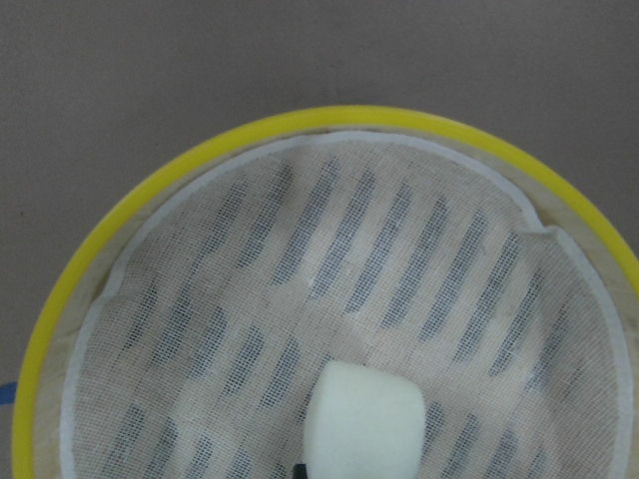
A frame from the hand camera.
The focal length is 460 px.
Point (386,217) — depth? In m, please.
0.185 m
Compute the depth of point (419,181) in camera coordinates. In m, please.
0.180 m
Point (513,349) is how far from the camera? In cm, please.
18.6 cm
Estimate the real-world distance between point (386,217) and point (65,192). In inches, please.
5.7 in
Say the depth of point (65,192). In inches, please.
8.2 in
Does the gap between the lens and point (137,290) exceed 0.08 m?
yes
